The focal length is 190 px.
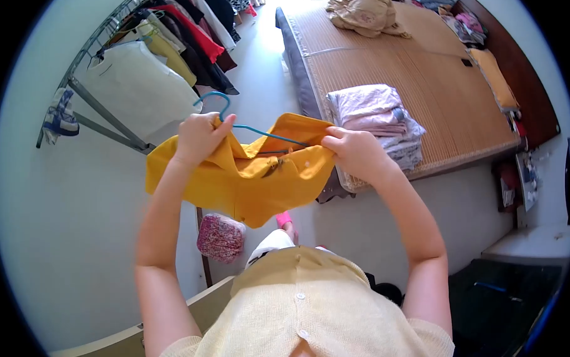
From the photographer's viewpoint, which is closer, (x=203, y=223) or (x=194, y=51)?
(x=194, y=51)

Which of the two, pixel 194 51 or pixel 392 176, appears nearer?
pixel 392 176

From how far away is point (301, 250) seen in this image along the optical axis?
0.437m

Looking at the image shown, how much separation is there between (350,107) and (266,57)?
173.5cm

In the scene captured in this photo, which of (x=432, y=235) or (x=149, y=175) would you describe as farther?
(x=149, y=175)

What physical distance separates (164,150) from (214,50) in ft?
2.667

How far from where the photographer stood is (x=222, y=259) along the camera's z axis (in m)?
1.113

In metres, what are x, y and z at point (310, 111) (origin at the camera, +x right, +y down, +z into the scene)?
(0.133, -0.354, 0.981)

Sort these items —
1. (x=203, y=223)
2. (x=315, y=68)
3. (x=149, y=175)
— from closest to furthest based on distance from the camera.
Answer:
(x=149, y=175), (x=315, y=68), (x=203, y=223)

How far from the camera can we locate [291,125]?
0.434 m

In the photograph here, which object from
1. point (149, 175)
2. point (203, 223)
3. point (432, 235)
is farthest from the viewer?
point (203, 223)

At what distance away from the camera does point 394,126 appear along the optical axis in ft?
2.310

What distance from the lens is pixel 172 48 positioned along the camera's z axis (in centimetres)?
58.9

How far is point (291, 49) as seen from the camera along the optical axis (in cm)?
110.7

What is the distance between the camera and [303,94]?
102.0cm

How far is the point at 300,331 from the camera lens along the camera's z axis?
0.586ft

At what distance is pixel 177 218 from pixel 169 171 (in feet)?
0.272

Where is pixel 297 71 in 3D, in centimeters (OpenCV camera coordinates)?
(7.5, -66.1, 106.6)

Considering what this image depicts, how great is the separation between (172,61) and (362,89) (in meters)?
0.883

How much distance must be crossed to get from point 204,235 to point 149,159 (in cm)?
90.2

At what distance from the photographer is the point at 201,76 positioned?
33.04 inches

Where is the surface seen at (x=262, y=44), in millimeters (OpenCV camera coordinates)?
(-287, -1663, 1982)

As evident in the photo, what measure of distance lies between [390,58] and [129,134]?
156.0 cm
